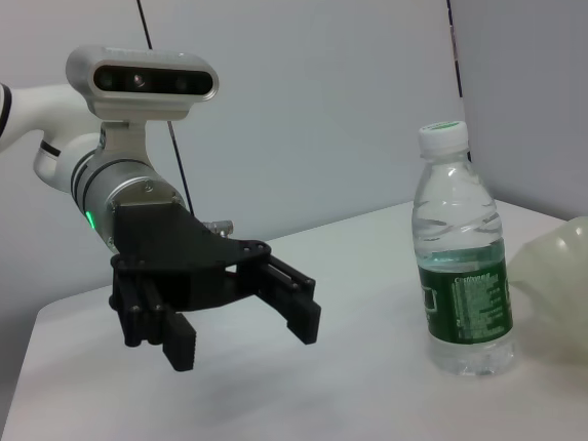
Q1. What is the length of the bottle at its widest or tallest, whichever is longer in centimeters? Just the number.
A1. 17.5

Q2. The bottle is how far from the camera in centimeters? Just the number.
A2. 41.4

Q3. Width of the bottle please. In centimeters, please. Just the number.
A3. 5.7

